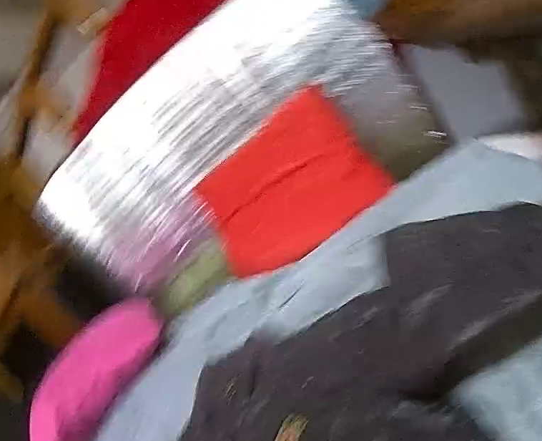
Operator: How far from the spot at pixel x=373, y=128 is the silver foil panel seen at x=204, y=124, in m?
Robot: About 0.409 meters.
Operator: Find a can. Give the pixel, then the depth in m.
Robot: I can't answer that: there isn't a can in the photo.
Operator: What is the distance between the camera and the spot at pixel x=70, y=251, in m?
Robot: It's about 1.205 meters away.
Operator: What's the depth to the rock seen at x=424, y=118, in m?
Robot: I don't see any rock in this image.
